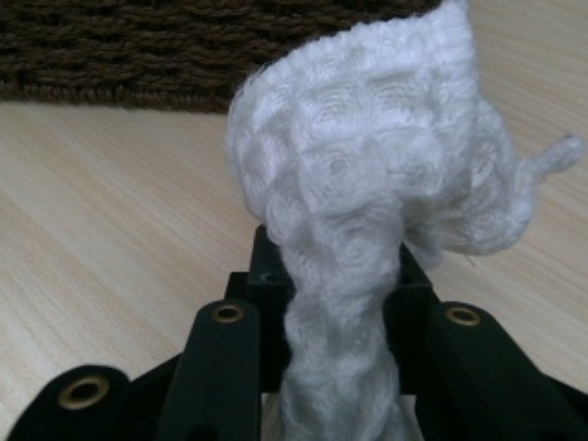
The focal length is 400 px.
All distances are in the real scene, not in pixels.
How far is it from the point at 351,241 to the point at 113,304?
0.11 meters

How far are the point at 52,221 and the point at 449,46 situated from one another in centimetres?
15.5

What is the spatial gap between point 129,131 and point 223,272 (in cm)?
8.5

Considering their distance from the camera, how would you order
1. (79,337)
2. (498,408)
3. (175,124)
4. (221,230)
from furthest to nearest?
(175,124), (221,230), (79,337), (498,408)

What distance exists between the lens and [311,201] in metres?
0.07

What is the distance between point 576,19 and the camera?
259 millimetres

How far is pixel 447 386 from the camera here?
61 mm

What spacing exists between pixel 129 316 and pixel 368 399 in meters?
0.10

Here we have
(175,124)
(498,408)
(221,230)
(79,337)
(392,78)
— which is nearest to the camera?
(498,408)

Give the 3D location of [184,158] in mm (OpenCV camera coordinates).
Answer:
(-49, -28, 178)

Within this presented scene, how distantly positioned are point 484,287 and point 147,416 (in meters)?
0.14

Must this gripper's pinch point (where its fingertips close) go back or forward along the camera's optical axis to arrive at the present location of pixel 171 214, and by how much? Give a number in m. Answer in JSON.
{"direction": "forward", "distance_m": 0.051}

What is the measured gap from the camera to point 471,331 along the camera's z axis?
0.07 meters

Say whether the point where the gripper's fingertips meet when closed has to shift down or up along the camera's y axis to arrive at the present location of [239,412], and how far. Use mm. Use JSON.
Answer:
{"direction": "down", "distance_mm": 18}

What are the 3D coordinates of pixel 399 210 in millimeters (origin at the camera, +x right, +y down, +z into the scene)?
(18, -2, 70)

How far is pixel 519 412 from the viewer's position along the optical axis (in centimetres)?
5.0

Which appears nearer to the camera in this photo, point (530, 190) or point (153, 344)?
point (530, 190)

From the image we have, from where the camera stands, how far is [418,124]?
0.07m

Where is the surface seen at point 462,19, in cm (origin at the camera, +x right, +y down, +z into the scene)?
(3.1, -3.7, 7.4)

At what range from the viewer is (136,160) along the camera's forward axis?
0.576 ft

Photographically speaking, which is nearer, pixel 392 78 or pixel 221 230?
pixel 392 78

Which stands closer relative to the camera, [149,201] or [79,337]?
[79,337]

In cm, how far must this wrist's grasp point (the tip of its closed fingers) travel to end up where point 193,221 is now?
6.9

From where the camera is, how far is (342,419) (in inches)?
2.79

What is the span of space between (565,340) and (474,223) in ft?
0.33

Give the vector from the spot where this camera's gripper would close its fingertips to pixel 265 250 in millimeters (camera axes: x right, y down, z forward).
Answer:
(-12, 0, -25)

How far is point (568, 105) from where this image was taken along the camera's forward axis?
0.22 meters
